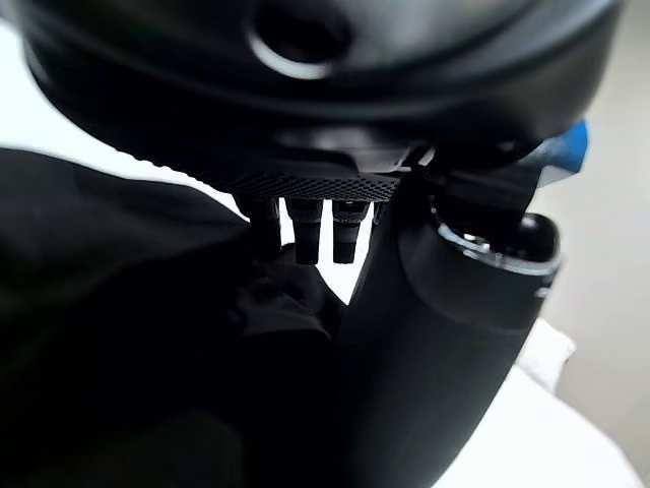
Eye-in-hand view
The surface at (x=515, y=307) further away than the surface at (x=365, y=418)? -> No.
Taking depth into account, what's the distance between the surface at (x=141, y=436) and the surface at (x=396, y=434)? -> 7.4 centimetres.
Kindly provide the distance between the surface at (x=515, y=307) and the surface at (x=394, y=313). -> 2.5 centimetres.
